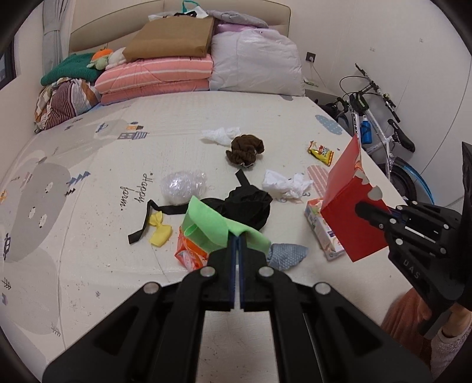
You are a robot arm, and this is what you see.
<question>Would the yellow bow survive a crop that discards the right half of the image?</question>
<answer>yes</answer>
<question>If columns are counted from the image's left edge, is the yellow snack wrapper at (321,153)'s column number minus the brown scrunchie's positive or negative?</question>
<answer>positive</answer>
<question>Suppose a fan blew on the yellow bow from the side that faces away from the centre of the picture. Which way would it get pushed, right or left?</question>
<answer>right</answer>
<question>With a barrier placed midway between the yellow snack wrapper at (321,153) and the brown scrunchie, which side of it in the image, left or right, would the arm reach to grab the brown scrunchie?</question>
<answer>left</answer>
<question>If someone denied that the yellow snack wrapper at (321,153) is farther from the camera than the yellow bow, would they be wrong or right?</question>
<answer>wrong</answer>
